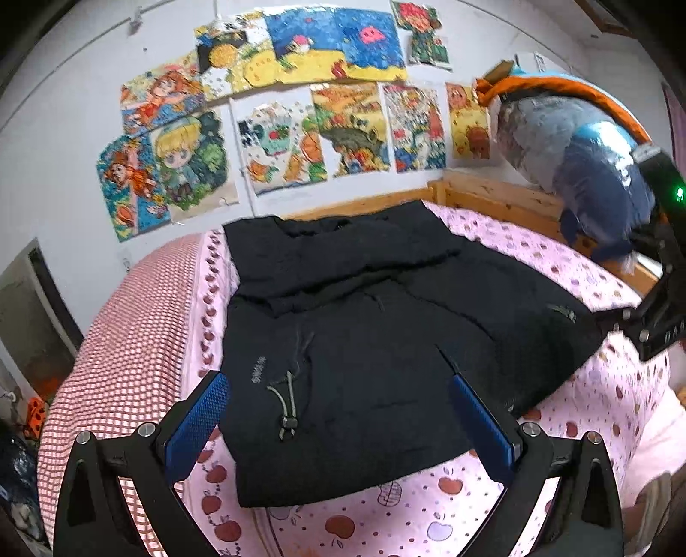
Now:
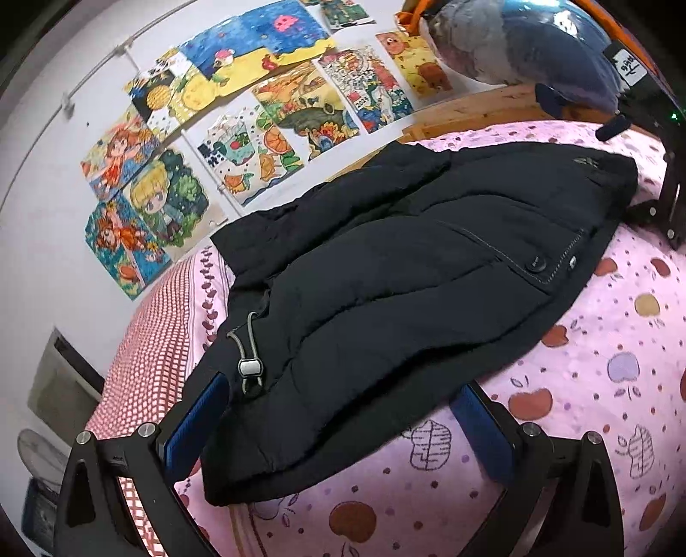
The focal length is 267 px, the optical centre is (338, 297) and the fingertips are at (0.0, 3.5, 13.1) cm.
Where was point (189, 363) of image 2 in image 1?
[186, 357]
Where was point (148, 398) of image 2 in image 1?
[147, 385]
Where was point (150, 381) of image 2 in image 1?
[150, 368]
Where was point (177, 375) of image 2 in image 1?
[175, 367]
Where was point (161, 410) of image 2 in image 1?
[161, 409]
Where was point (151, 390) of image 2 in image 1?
[150, 377]
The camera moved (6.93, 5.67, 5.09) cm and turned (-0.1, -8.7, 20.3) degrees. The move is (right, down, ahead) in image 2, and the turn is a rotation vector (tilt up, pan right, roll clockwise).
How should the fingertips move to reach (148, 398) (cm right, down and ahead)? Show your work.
Same point in image 1: (147, 385)
Lens distortion: too large to triangulate
Estimated depth ~ 22.5 cm
Right of the camera ~ -21.2 cm
Down from the camera ~ 11.2 cm
From the fingertips = (right, down, depth) - fingertips = (-21.2, 11.2, 22.5) - (0.0, 3.5, 13.1) = (-21.2, 7.7, 9.4) cm
Would the fingertips close on that exact spot? no
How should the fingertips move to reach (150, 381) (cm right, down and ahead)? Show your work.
Same point in image 1: (150, 368)
Lens distortion: too large to triangulate
Estimated depth ~ 24.7 cm
Right of the camera ~ -22.4 cm
Down from the camera ~ 10.0 cm
From the fingertips = (right, down, depth) - fingertips = (-22.4, 10.0, 24.7) - (0.0, 3.5, 13.1) = (-22.4, 6.5, 11.6) cm
Would the fingertips close on that exact spot? no
